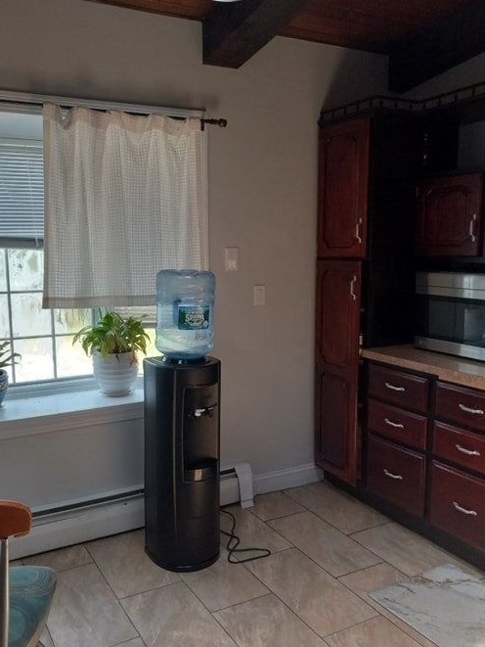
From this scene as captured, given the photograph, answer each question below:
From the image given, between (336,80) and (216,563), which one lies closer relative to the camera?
(216,563)

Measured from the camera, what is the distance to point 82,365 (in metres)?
3.06

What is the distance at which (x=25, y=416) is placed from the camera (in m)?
2.64

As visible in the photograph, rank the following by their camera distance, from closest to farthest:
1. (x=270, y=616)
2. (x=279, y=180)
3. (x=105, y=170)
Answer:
(x=270, y=616)
(x=105, y=170)
(x=279, y=180)

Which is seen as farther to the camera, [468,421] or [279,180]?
[279,180]

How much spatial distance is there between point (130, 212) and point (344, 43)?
1581 millimetres

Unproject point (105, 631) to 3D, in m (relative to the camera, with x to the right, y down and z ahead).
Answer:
(-0.51, 1.15, 2.13)

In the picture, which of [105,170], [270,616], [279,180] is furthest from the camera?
[279,180]

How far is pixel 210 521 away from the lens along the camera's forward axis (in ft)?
8.45

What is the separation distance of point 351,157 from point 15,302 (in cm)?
186

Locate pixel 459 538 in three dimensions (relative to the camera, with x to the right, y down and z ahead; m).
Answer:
(0.97, 0.97, 2.60)

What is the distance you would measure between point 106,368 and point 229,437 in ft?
2.62

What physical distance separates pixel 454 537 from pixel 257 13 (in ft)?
8.00

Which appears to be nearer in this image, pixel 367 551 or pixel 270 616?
pixel 270 616

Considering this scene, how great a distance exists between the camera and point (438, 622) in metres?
2.21

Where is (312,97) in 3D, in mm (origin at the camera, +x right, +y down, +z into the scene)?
(385, -1247, 3259)

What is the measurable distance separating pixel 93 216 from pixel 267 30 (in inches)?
44.4

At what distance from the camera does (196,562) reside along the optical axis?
2.55 metres

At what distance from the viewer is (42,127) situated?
8.75 feet

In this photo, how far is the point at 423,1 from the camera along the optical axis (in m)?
2.82

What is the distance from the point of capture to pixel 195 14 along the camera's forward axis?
2.80 m

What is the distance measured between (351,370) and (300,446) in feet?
2.11

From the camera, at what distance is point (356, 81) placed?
3.41 m
